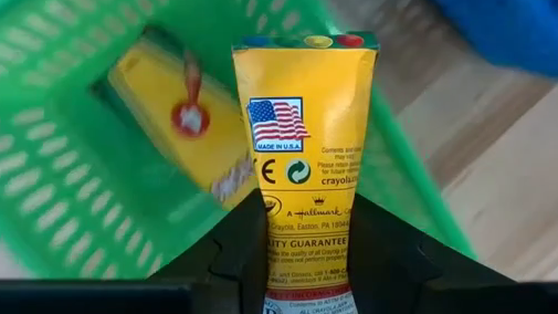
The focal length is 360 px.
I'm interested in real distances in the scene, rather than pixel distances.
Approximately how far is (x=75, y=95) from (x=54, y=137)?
0.062 feet

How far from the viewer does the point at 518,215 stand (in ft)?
0.614

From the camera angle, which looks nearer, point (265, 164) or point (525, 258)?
point (265, 164)

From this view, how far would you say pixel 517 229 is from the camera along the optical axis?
0.189 m

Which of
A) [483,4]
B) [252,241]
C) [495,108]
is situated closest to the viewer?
[252,241]

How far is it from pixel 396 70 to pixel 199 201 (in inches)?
4.21

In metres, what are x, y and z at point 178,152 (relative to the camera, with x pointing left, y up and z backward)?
(0.042, 0.002, -0.148)

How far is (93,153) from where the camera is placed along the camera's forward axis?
0.147 m

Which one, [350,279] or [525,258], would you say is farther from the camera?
[525,258]

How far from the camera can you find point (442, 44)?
0.538ft

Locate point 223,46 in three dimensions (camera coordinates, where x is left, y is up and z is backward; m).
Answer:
(0.023, 0.046, -0.147)

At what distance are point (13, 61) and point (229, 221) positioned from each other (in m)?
0.100

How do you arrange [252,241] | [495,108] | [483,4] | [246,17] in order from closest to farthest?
[252,241] → [483,4] → [246,17] → [495,108]

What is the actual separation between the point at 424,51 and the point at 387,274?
126mm

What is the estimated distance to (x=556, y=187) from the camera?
187mm

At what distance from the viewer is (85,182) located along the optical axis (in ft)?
0.477

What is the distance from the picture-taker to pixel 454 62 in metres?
0.166

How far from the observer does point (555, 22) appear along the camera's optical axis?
0.352 feet

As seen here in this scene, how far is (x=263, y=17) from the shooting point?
14.8 cm

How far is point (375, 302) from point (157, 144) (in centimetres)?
10.8

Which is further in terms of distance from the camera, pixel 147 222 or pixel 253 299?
pixel 147 222

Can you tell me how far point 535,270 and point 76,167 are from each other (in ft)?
0.766

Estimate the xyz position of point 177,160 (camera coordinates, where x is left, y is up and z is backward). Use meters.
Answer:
(0.043, -0.002, -0.151)
